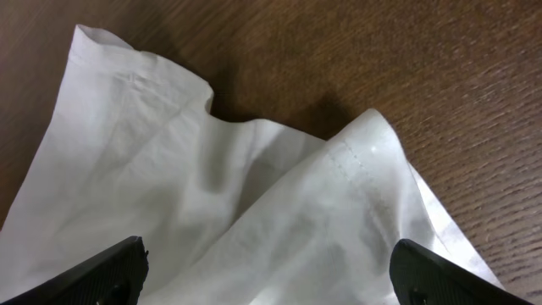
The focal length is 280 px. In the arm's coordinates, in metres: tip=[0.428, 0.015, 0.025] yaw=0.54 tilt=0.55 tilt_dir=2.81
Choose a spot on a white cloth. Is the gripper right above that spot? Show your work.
White cloth: at (149, 170)
Where the gripper would land: (290, 231)
Offset right in the image: about -0.086 m
Offset up in the image: about 0.022 m
Image right, in the arm's axes = (cos(yaw), sin(yaw)) = (cos(0.54), sin(0.54)) = (0.858, 0.514)
Image up, in the arm's axes = (-sin(yaw), cos(yaw)) = (-0.514, 0.858)
Move = offset right * image right + offset up * image up = -0.086 * (0.858, 0.514) + 0.022 * (-0.514, 0.858) = (-0.085, -0.025) m
Target = tip + move = (0.428, 0.015) + (-0.085, -0.025) = (0.343, -0.010) m
Distance to move = sqrt((-0.085)^2 + (-0.025)^2) = 0.089 m
Lined up (within 0.02 m)? 0.089 >= 0.02, so no
